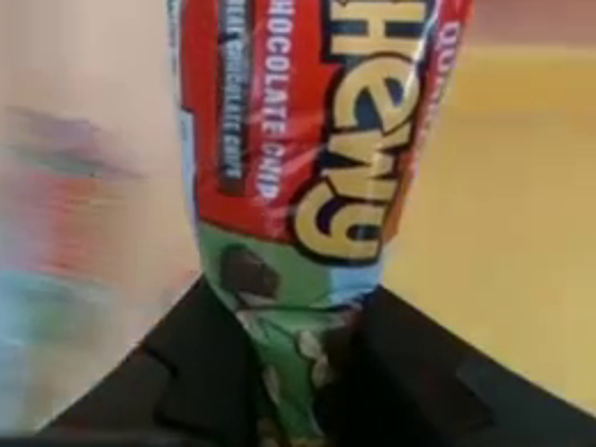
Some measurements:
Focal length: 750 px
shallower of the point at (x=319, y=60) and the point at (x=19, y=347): point at (x=319, y=60)
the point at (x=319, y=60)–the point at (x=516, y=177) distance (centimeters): 20.8
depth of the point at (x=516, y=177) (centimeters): 26.0
